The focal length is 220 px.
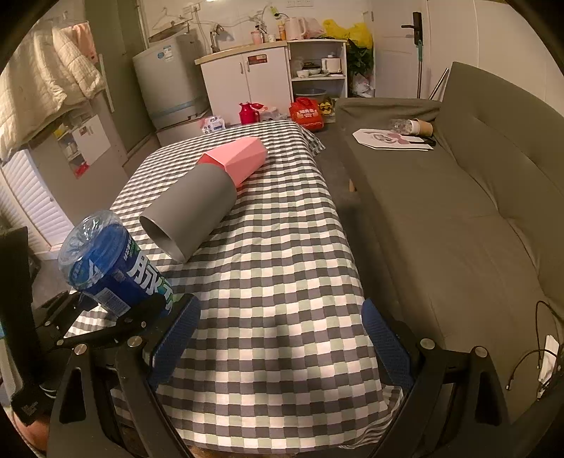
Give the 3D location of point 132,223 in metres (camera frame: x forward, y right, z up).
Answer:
(0.284, -0.236, 0.020)

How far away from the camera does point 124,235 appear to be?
134 mm

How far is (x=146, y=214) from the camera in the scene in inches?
7.04

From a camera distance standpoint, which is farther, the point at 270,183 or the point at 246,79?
the point at 246,79

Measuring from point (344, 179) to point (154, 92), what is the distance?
1.696 m

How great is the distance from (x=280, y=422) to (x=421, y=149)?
3.202 ft

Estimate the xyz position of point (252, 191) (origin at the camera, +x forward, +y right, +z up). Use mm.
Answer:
(284, -40, 60)

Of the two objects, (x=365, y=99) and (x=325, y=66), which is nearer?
(x=365, y=99)

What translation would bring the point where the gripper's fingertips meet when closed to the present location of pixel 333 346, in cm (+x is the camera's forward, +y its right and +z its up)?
(1.6, 3.8, -4.6)

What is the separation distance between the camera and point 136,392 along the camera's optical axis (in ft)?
0.136

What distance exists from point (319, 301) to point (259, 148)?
23.1 cm

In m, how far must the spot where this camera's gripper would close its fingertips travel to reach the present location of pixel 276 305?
0.054

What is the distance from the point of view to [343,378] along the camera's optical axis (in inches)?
5.04

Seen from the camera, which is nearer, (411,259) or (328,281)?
(328,281)

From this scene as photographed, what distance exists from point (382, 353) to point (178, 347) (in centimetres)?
9.0

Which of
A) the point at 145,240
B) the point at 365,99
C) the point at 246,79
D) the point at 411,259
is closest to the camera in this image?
the point at 145,240

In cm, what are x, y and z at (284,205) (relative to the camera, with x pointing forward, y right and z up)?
(26.2, 0.3, 3.8)

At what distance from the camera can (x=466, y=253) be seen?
39.6 centimetres

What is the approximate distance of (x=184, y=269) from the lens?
215mm

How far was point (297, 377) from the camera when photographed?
0.135 m

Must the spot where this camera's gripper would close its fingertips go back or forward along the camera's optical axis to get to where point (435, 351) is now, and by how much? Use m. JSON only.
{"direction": "back", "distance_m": 0.070}

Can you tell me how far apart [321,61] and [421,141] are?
53.76 inches

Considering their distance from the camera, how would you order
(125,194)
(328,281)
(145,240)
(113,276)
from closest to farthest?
1. (113,276)
2. (328,281)
3. (145,240)
4. (125,194)

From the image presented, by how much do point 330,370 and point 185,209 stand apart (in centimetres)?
18.7

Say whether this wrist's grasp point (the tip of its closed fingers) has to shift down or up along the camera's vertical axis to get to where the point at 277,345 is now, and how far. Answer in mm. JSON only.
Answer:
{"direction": "down", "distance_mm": 49}

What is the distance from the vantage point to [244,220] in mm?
248

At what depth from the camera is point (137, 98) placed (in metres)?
1.287
